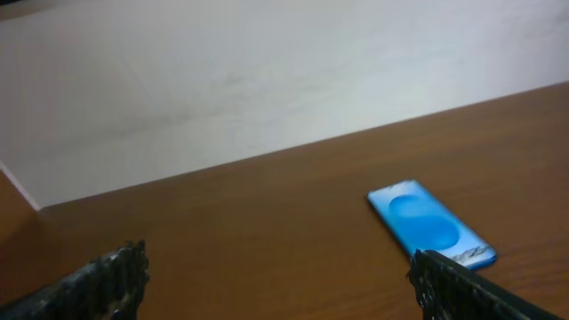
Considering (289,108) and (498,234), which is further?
(289,108)

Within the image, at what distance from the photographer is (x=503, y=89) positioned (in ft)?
2.00

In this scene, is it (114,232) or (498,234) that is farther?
(114,232)

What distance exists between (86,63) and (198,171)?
0.29 m

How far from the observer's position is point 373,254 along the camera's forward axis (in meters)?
0.34

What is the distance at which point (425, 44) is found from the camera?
0.56 metres

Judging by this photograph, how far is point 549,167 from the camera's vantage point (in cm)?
39.7

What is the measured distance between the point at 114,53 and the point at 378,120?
53.8 centimetres

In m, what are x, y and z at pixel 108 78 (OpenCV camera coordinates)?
(-0.338, -0.158, 0.549)

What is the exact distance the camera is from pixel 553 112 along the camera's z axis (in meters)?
0.52

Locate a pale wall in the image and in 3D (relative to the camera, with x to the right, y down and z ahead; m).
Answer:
(268, 71), at (-0.033, -0.174, 0.562)

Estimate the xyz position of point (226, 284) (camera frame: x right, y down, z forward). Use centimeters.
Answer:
(-7.2, 15.0, 35.1)

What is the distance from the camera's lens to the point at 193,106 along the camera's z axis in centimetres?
58.3

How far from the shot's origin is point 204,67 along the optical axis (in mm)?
550

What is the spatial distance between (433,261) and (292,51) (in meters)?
0.52

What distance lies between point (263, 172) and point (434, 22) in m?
0.43

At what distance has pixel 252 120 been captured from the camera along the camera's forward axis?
1.983ft

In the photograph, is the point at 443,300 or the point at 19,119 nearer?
the point at 443,300
